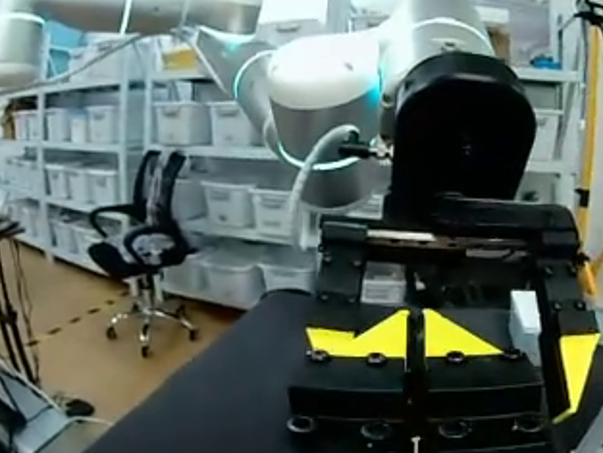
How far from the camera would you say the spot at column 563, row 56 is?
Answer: around 1.757 meters
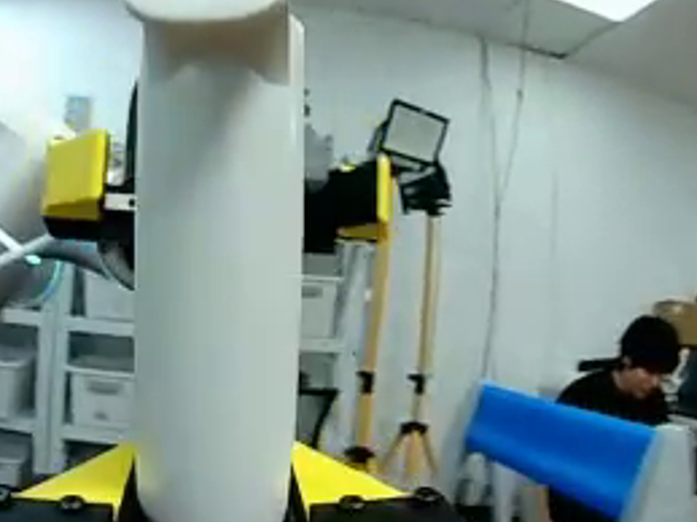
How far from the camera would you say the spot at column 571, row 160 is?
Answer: around 3.157 meters
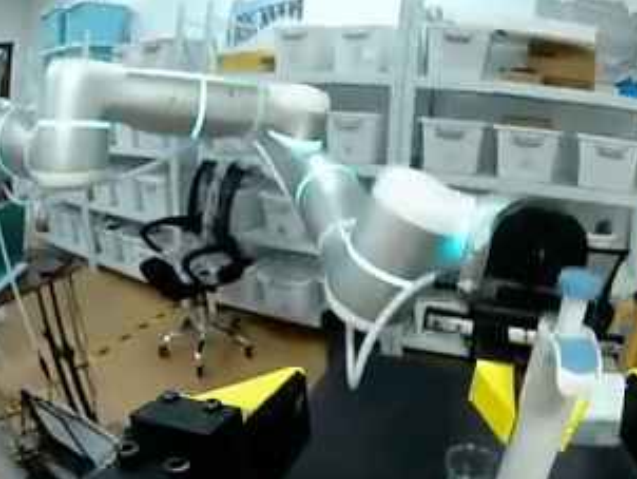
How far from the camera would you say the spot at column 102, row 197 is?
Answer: around 3.113 meters
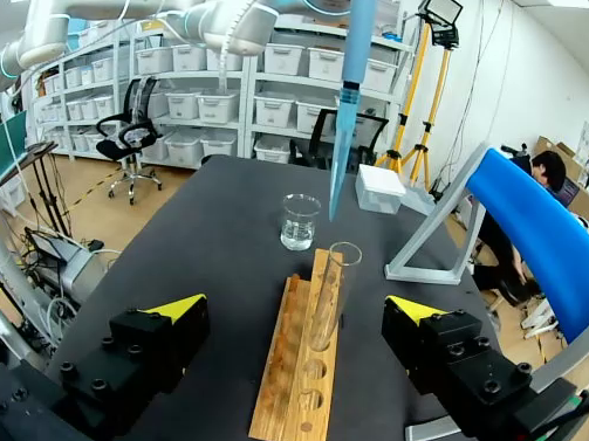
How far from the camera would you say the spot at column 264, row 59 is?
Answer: around 1.591 meters
